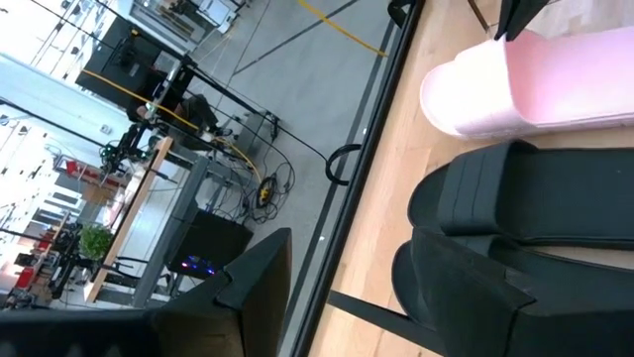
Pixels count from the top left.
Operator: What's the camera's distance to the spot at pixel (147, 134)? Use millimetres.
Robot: 2644 millimetres.
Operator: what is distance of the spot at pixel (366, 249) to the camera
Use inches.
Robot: 19.3 inches.
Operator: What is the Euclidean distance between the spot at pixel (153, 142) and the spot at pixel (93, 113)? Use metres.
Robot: 1.497 metres.
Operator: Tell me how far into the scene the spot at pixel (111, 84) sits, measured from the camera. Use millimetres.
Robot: 2326 millimetres.
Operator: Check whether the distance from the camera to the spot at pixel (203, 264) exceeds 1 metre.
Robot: Yes.
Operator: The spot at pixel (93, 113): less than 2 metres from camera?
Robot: No.
